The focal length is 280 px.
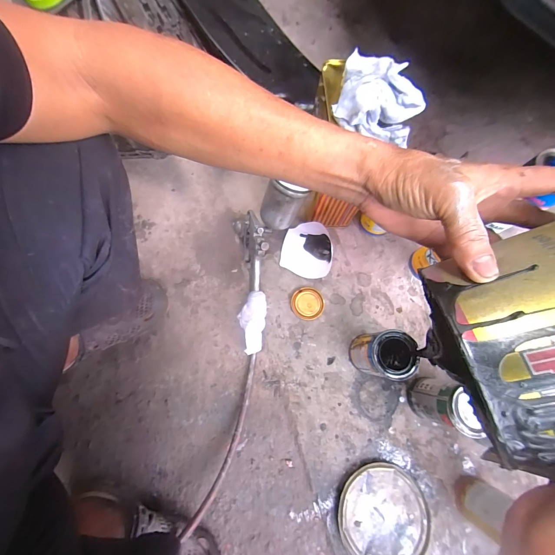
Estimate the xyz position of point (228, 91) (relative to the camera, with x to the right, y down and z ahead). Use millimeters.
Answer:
(-38, -142, 217)

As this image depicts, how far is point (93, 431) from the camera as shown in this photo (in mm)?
523

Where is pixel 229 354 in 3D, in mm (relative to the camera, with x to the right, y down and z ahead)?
(-95, 150, 554)

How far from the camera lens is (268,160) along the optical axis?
0.796 ft

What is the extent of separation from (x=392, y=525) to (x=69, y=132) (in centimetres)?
68.6

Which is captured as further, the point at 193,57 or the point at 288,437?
the point at 288,437

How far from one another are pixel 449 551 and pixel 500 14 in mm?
1179

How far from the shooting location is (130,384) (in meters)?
0.54

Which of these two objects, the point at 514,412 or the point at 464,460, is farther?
the point at 464,460

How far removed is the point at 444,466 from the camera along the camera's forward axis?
505 millimetres

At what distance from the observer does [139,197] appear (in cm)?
64.7

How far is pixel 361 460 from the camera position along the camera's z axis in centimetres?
50.2

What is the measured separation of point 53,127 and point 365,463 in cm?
61.7

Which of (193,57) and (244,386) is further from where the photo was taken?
(244,386)

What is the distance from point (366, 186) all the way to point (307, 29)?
0.83 m

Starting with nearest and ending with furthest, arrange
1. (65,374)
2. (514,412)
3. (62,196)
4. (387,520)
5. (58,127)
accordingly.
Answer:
(514,412)
(58,127)
(62,196)
(387,520)
(65,374)

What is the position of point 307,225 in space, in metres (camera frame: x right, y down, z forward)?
(0.058, -0.102, 0.556)

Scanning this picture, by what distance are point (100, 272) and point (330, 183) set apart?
27.9 cm

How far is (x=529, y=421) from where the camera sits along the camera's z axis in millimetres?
168

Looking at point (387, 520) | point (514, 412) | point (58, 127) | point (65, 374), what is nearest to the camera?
point (514, 412)

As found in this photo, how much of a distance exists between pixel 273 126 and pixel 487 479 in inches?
25.91

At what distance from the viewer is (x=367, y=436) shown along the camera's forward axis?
1.689 feet

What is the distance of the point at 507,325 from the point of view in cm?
17.6
